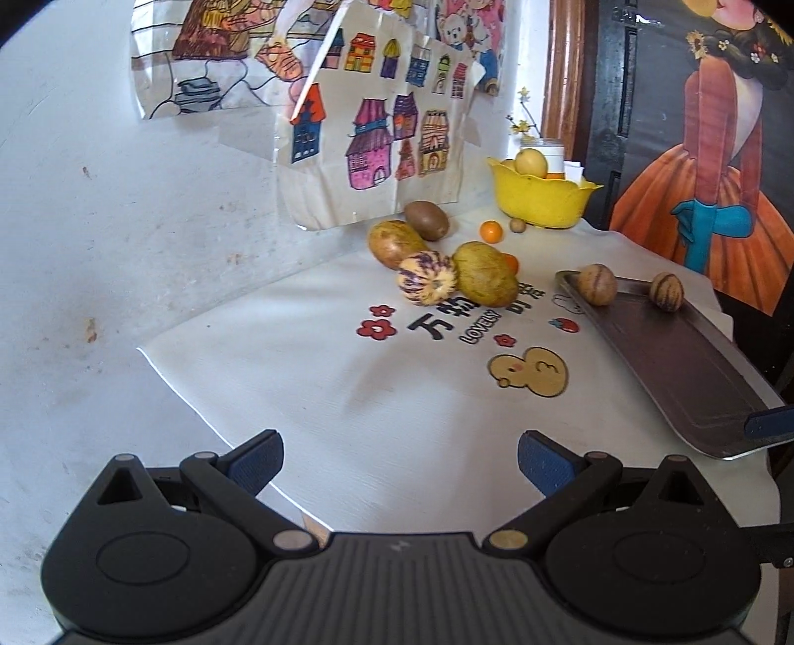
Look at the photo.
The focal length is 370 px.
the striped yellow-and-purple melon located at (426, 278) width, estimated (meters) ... 0.05
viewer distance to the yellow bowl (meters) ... 0.56
